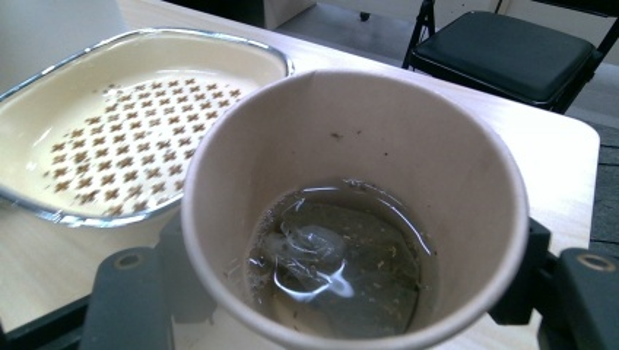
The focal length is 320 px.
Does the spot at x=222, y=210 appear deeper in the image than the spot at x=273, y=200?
No
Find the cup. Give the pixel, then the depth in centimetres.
x=351, y=203, 13 centimeters
